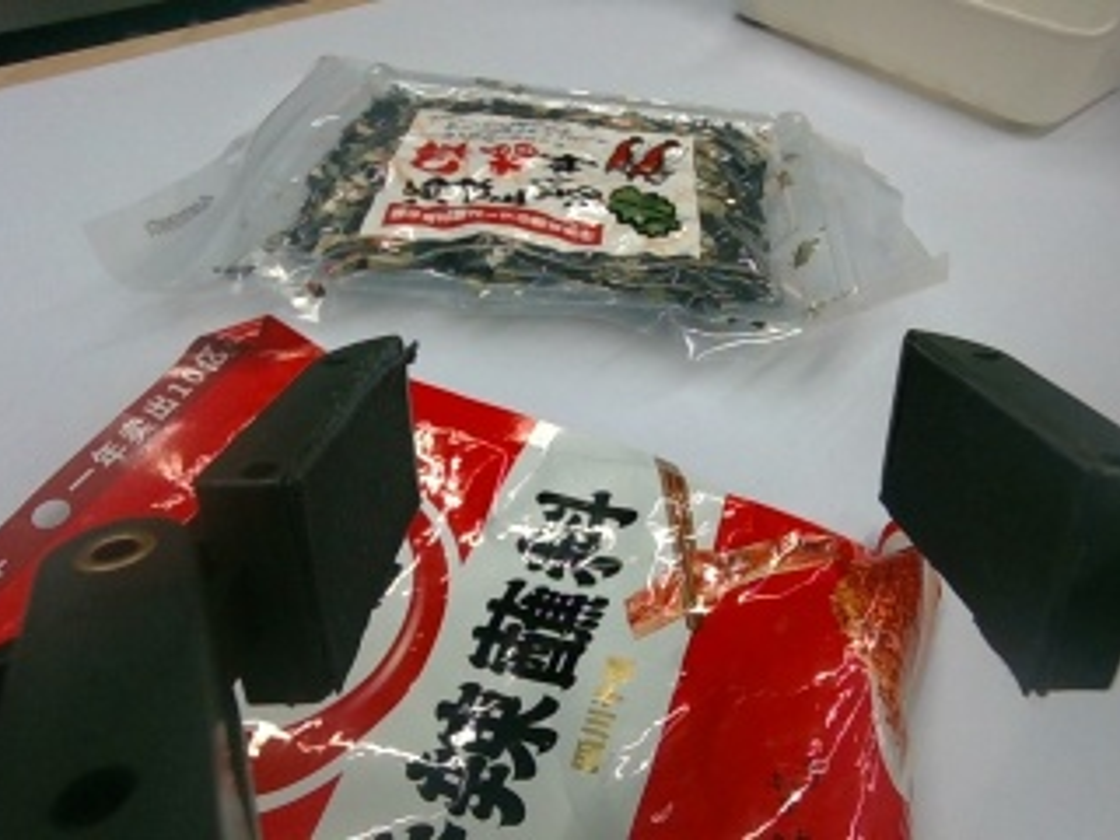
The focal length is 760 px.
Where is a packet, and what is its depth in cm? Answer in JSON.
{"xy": [645, 215], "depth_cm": 27.8}
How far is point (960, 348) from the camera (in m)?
0.10
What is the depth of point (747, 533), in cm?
18.6
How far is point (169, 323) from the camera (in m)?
0.24
